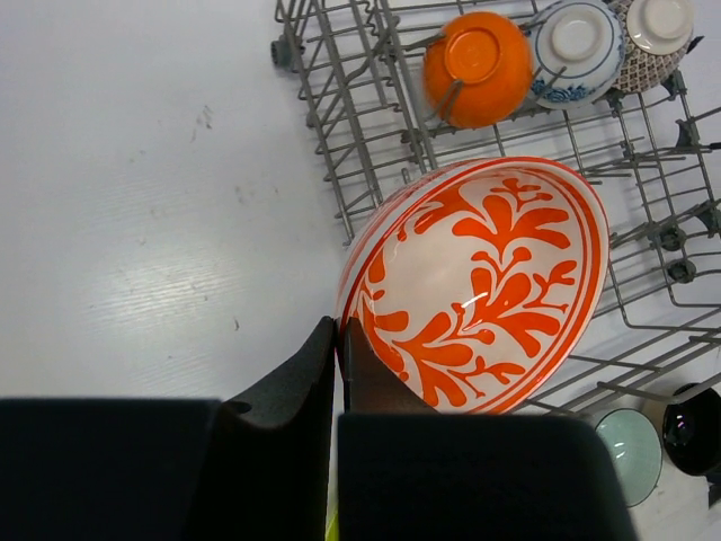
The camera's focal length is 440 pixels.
How far does the camera sit from point [486, 338]? In cm, please.
Answer: 20.3cm or so.
In this picture, how far from the camera is point [92, 171]? In cm, please.
Answer: Estimated at 42.1cm.
What distance is point [221, 355] from the camera at? In cm, please.
Answer: It's roughly 44.1cm from the lens.
Could you tell me how far apart point [210, 281] and point [210, 324] really are? In cm, please.
Answer: Somewhere around 4.3cm.
Please report the distance between the lens and point [210, 324]. In cm, please.
Answer: Approximately 44.1cm.
